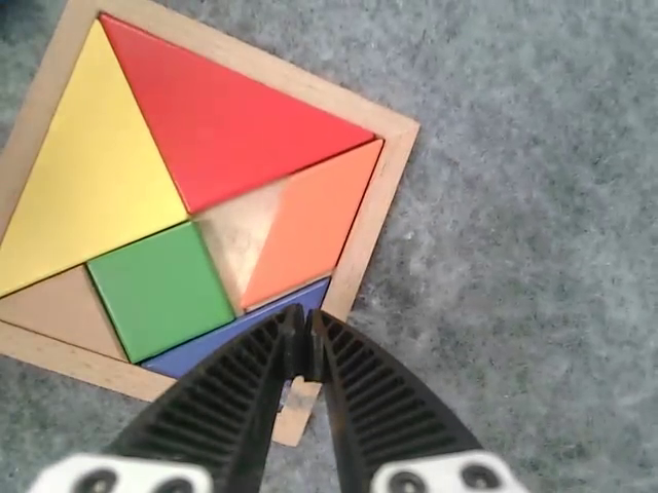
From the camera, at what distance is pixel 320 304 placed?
0.526ft

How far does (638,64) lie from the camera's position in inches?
7.38

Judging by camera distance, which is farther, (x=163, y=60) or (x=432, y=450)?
(x=163, y=60)

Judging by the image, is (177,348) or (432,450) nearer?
(432,450)

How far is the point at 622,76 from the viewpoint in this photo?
186mm

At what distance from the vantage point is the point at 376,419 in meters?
0.09

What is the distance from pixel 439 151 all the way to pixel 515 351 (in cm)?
8.2

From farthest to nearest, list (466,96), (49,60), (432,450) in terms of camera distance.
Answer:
(466,96) > (49,60) > (432,450)

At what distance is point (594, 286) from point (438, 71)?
0.10 metres

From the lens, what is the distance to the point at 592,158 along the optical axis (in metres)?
0.18

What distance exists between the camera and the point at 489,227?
17.7cm

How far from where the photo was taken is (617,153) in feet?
0.61

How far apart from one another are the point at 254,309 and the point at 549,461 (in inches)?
5.07

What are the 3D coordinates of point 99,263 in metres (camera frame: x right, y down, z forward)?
(-0.076, 0.005, 0.147)

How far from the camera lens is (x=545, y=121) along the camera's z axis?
181mm

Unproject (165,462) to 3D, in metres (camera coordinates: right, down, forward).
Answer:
(-0.028, 0.034, 0.074)

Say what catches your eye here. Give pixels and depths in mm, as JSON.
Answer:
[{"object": "bare wood-coloured triangle", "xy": [238, 239], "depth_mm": 159}]

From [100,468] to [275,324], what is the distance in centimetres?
5.5
